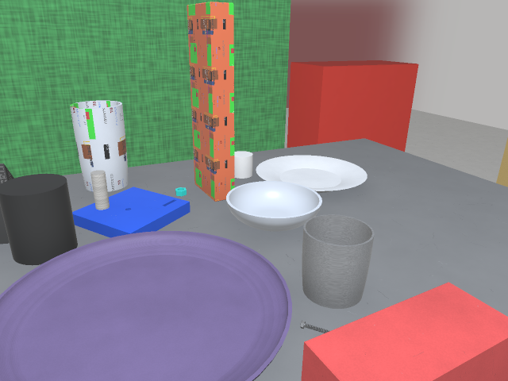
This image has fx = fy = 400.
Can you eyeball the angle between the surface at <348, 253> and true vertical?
Roughly 0°
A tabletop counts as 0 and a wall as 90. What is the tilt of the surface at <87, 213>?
Roughly 0°
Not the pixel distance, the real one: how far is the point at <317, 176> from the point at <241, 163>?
Roughly 108 mm
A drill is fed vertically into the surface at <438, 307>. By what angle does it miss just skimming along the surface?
Roughly 90°
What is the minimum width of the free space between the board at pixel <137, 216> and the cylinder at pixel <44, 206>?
Roughly 19 mm
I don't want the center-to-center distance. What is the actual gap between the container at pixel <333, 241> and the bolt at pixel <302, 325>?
Roughly 26 mm
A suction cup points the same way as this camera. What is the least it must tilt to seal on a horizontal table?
Roughly 68°
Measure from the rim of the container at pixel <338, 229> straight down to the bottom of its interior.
Roughly 50 mm
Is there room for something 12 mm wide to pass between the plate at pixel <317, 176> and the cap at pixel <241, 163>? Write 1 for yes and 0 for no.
0
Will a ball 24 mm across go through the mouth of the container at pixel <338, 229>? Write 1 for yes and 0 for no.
1
